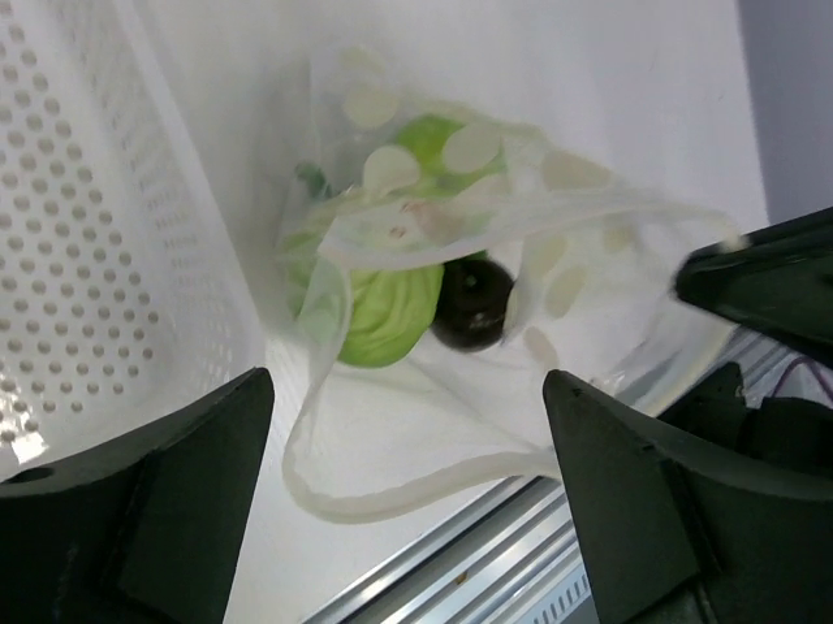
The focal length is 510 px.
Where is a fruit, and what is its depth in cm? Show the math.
Position in the image: (475, 291)
Edges: (462, 349), (482, 261)
Size in the image = √((482 - 462)² + (349 - 261)²) = 90 px
True size ≈ 5.6 cm
Depth = focal length × true size / size in the image = 510 × 5.6 / 90 = 31.7 cm
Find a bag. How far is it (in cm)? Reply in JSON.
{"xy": [385, 185], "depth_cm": 26.0}
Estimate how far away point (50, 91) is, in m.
0.26
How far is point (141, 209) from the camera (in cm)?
27.7
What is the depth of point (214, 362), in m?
0.27
